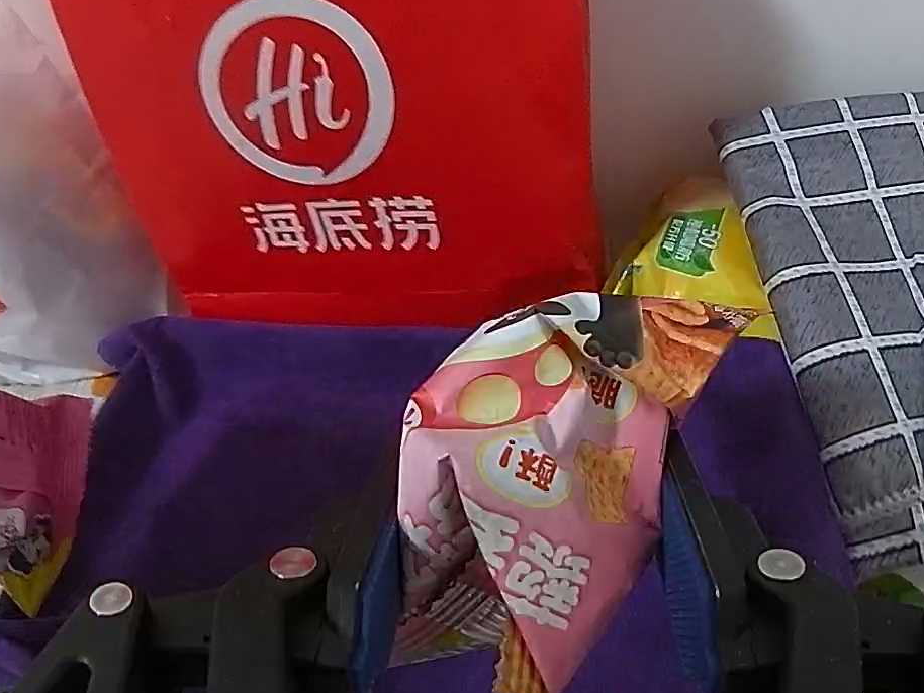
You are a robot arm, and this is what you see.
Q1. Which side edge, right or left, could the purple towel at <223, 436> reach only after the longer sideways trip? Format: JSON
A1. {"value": "right"}

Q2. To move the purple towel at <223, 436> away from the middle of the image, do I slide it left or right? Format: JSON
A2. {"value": "left"}

